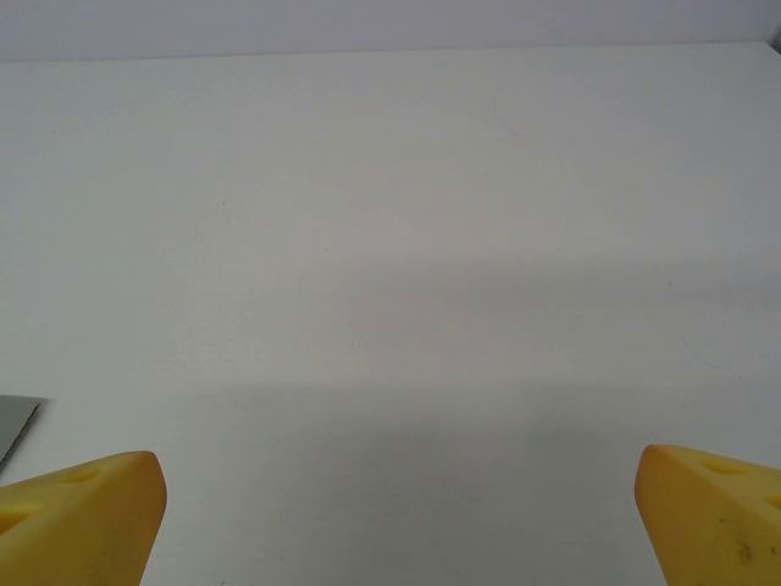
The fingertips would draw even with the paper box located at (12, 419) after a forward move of 75 mm.
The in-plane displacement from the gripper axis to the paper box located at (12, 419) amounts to 150 mm to the left and 53 mm down.
